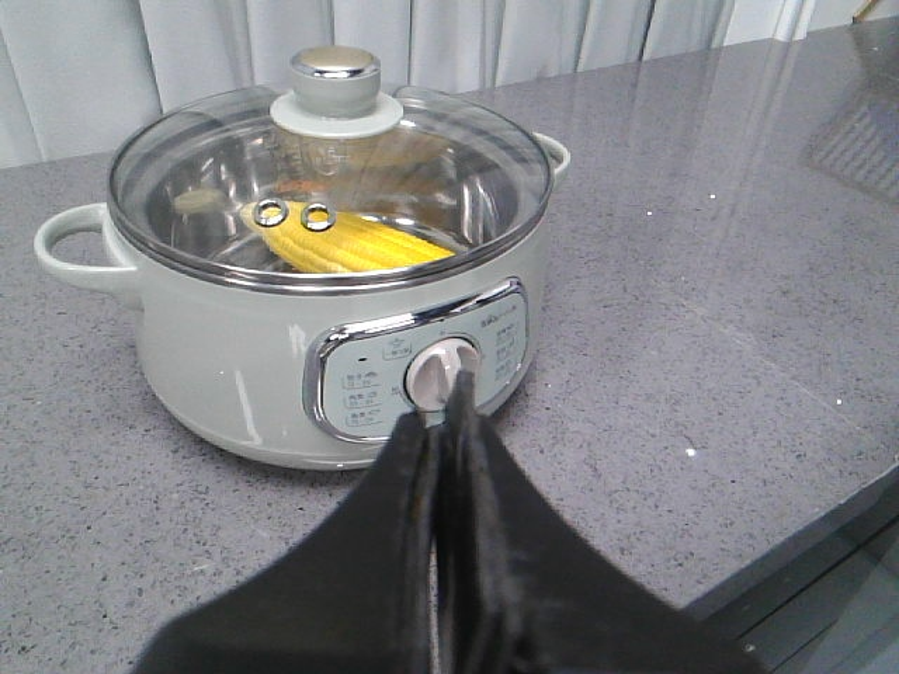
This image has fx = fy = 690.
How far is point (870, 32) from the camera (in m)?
1.20
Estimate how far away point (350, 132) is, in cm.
34.6
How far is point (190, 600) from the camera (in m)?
0.32
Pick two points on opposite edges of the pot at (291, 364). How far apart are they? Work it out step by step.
True size ~ 26.0 cm
Edges: (165, 403), (494, 114)
Apparent size = sqrt((494 - 165)**2 + (403 - 114)**2) = 438 px
